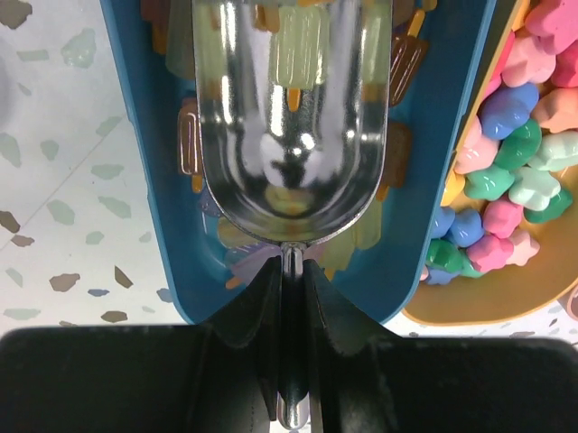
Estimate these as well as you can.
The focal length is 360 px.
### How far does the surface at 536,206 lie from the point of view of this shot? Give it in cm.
Approximately 17.2 cm.

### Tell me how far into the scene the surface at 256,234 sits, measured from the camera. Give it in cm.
I'd estimate 12.2 cm.

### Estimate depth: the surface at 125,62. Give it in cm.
About 9.8 cm.

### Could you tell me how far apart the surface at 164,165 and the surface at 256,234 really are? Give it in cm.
It's about 4.3 cm.

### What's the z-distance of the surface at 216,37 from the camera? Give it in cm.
It's 10.9 cm away.

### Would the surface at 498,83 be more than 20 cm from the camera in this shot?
No.

